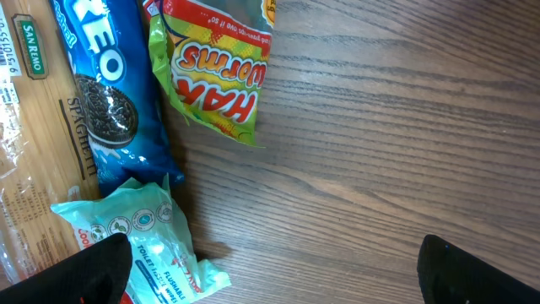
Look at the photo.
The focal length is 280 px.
the teal packet near (x=139, y=212) left-right relation to gripper = Left
the teal packet near (x=139, y=212) depth along approach from the gripper tips = 71 millimetres
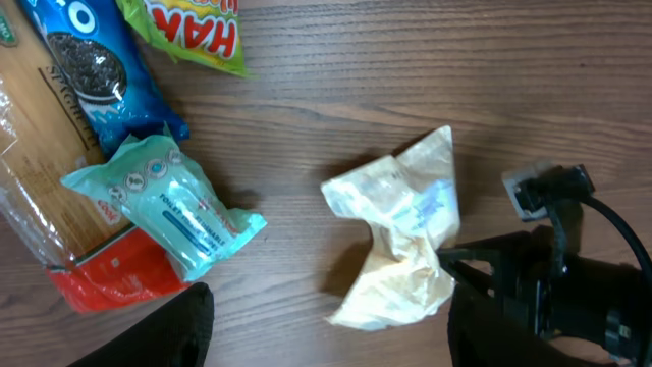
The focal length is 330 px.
the teal wipes pack near (x=153, y=181) left-right relation to gripper = Left
the gummy bag near (x=188, y=27) depth along approach from the gripper tips = 151 millimetres
